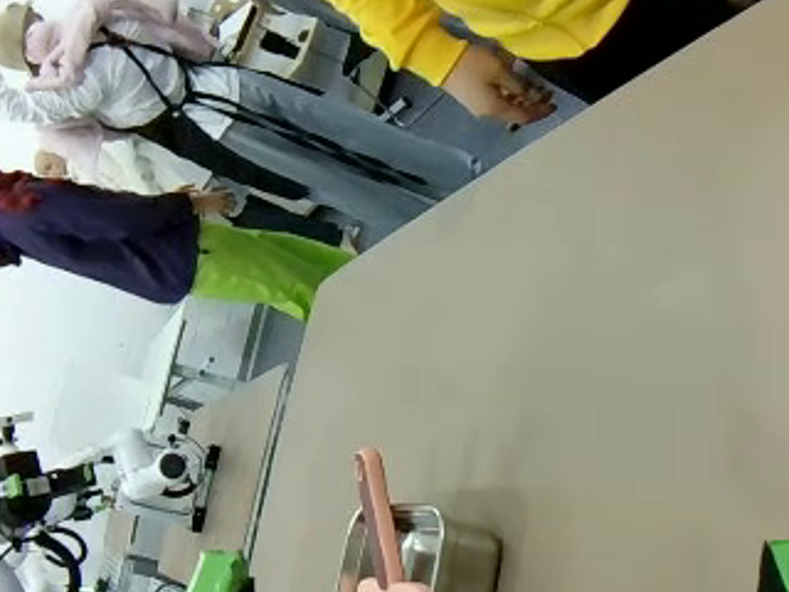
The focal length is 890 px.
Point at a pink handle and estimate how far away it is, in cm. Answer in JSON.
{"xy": [366, 464], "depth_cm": 67.7}
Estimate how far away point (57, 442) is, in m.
3.337
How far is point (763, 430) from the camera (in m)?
0.460
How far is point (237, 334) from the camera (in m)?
3.917
